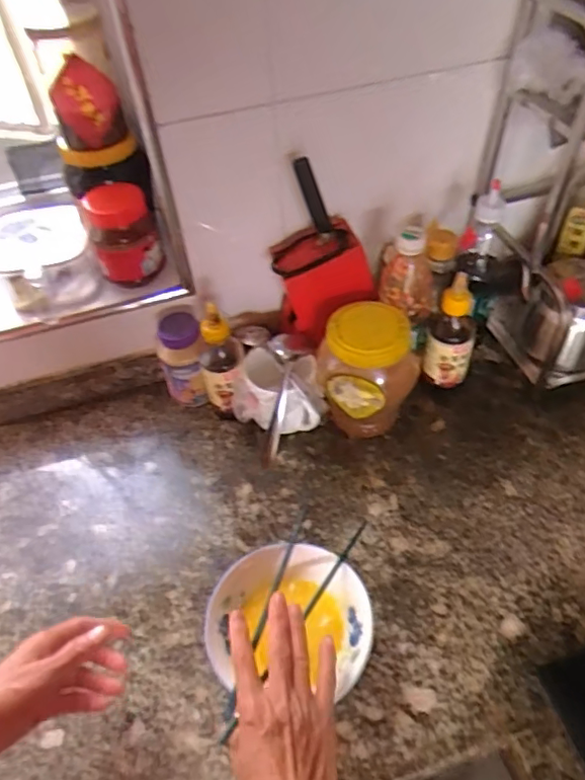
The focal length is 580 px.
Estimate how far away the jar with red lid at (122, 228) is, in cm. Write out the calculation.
Edges: (106, 183), (138, 286)
Actual span ≈ 14.1 cm
Apparent span = √((138 − 106)² + (286 − 183)²) = 108 px
Distance from the camera = focal length × actual span ÷ apparent span = 580 × 14.1 ÷ 108 = 75.7 cm
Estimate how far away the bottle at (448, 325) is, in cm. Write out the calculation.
Edges: (465, 272), (438, 388)
Actual span ≈ 14.9 cm
Apparent span = √((465 − 438)² + (388 − 272)²) = 119 px
Distance from the camera = focal length × actual span ÷ apparent span = 580 × 14.9 ÷ 119 = 72.6 cm
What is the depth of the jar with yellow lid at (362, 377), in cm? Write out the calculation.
Edges: (369, 300), (369, 438)
Actual span ≈ 16.8 cm
Apparent span = 438 − 300 = 138 px
Distance from the camera = focal length × actual span ÷ apparent span = 580 × 16.8 ÷ 138 = 70.6 cm
